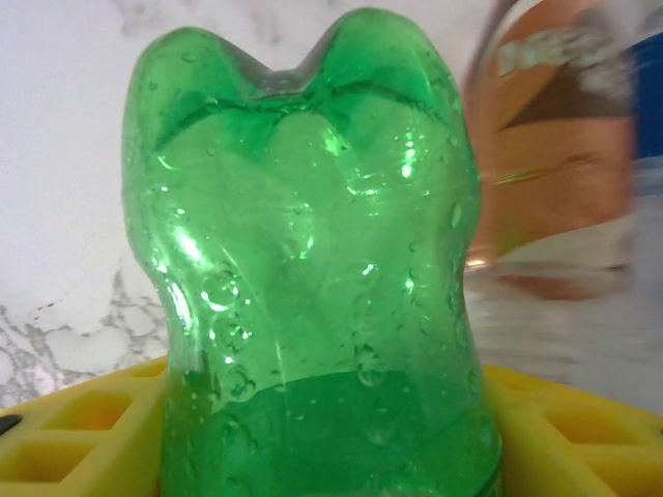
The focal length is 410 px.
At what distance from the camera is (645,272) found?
0.633 feet

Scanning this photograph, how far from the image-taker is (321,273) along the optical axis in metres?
0.064

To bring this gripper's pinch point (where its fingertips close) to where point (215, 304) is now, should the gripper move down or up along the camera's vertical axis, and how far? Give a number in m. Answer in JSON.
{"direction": "up", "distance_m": 0.021}

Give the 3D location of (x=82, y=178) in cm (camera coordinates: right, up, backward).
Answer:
(-8.6, 2.4, -14.0)

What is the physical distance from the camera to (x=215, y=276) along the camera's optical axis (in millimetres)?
64

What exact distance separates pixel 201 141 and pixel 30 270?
0.108 meters

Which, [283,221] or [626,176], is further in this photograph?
[626,176]

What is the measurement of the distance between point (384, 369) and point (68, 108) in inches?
5.64

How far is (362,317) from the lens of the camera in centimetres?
6.3

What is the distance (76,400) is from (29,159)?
4.17 inches

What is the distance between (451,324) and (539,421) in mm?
20

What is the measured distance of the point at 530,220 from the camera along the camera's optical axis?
113mm

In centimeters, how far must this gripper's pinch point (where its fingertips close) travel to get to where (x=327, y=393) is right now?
3.7

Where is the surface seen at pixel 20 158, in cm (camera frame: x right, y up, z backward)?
(-10.5, 3.0, -13.6)

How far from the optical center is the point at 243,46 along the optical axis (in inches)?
6.10

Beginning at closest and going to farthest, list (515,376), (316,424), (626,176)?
(316,424)
(515,376)
(626,176)

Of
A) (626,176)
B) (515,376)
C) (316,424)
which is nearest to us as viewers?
(316,424)

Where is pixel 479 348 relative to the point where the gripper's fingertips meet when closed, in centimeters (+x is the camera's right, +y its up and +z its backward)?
(4.9, -0.5, -4.1)

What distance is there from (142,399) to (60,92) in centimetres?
12.3

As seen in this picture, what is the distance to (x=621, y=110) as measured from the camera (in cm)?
12.0

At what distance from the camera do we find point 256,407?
0.193 feet

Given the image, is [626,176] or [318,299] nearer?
[318,299]

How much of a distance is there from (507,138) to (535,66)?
0.080 ft

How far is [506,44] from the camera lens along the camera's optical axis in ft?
0.433

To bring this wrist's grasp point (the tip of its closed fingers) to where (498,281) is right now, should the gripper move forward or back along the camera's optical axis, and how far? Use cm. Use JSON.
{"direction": "forward", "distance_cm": 3.3}

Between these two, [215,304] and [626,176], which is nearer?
[215,304]

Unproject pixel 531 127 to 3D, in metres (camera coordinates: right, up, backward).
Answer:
(0.060, 0.035, -0.119)
